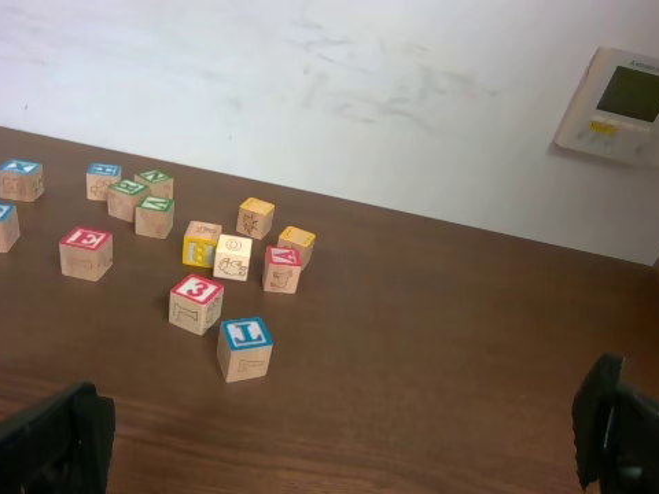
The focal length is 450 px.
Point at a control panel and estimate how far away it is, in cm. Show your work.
Pixel: (633, 102)
Opposite edges: (612, 158), (639, 53)
Span in the image = sqrt((639 - 612)^2 + (158 - 53)^2) = 108 px
Physical span ≈ 12.6 cm
Depth = focal length * physical span / span in the image = 450 * 12.6 / 108 = 52.5 cm
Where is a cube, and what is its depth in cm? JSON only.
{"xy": [284, 261], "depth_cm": 40.1}
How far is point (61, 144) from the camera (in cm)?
57.7
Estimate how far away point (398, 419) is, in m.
0.32
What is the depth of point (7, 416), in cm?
25.2
